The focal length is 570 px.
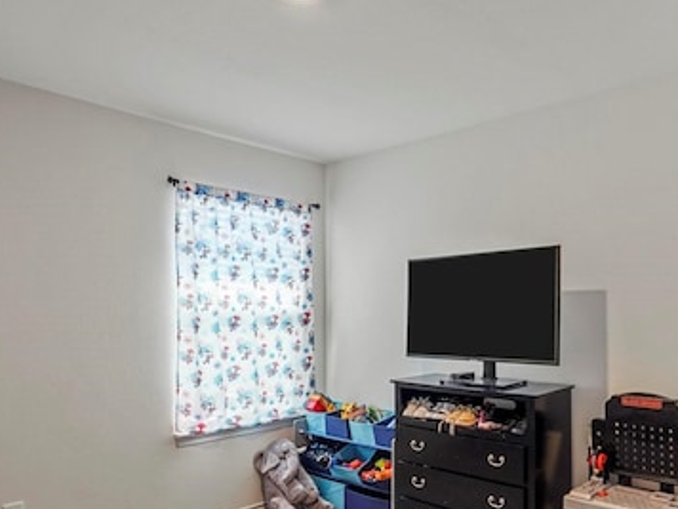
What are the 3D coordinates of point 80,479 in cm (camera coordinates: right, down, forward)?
(-129, 117, 312)

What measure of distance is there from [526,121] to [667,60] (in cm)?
84

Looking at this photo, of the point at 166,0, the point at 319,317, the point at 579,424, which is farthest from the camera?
the point at 319,317

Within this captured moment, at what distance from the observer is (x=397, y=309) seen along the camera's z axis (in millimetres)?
3757

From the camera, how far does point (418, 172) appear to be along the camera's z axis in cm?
369

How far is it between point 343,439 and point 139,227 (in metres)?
1.74

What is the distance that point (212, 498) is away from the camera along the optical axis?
11.7 ft

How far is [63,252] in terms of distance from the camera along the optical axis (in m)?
3.19

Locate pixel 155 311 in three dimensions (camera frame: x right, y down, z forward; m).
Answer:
(-1.01, 0.34, 3.47)

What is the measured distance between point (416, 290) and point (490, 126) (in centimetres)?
104

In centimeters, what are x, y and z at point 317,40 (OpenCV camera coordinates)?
(-7, -85, 247)

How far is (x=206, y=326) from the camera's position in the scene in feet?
11.8

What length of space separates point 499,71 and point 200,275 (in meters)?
2.07

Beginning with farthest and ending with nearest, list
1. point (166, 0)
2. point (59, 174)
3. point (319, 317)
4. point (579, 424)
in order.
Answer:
point (319, 317), point (59, 174), point (579, 424), point (166, 0)

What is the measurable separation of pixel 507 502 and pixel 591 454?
0.46 metres

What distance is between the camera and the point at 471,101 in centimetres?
300

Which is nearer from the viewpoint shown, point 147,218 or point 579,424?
point 579,424

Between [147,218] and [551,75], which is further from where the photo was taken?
[147,218]

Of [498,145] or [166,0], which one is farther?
[498,145]

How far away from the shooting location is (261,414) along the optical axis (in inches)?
150

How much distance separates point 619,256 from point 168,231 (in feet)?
8.21

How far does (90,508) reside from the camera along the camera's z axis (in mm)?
3132

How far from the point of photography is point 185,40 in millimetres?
2562
